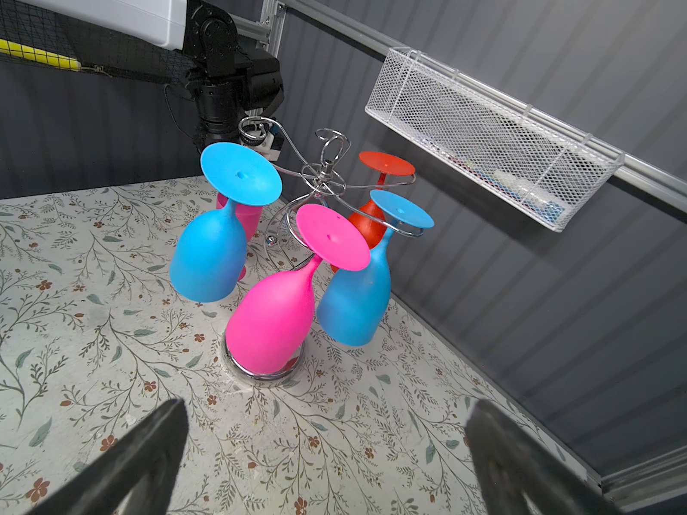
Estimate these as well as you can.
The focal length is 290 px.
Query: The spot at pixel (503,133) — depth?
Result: Approximately 19.1 in.
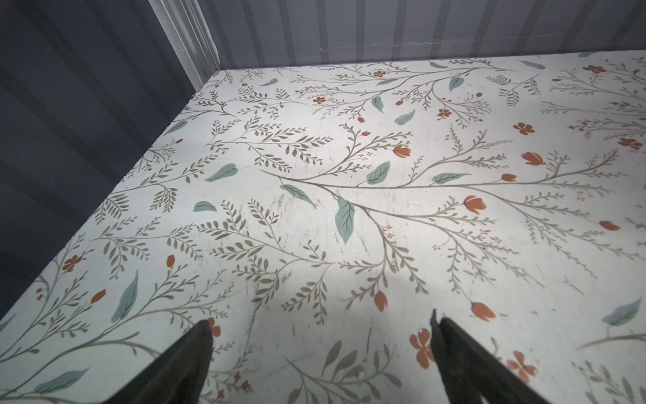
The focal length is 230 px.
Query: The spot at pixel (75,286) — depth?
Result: Approximately 6.6 in.
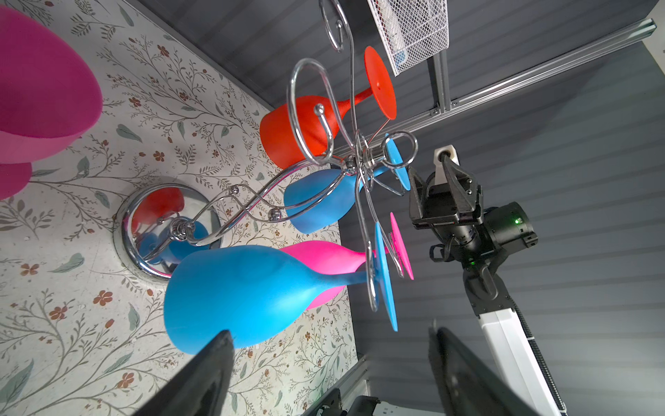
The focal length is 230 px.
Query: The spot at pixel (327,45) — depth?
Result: Approximately 21.6 in.
